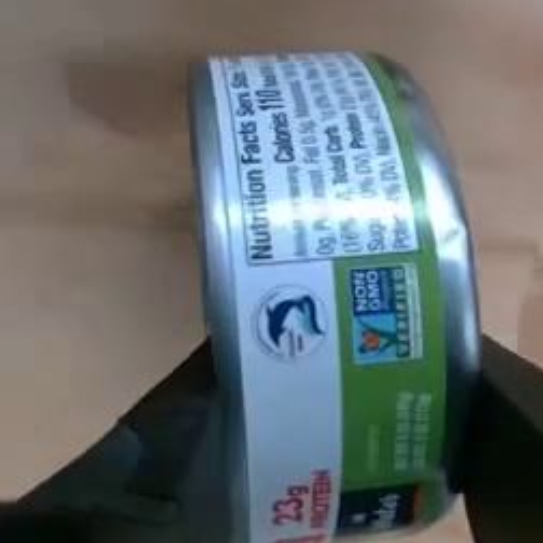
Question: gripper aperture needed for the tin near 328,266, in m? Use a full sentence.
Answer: Width-wise, the tin near 328,266 comes in at 0.04 metres.

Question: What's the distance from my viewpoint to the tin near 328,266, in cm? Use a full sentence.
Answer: In this image, the depth of the tin near 328,266 is roughly 9 centimetres.

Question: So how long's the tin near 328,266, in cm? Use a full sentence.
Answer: A ruler laid along the tin near 328,266 would read about 7 centimetres.

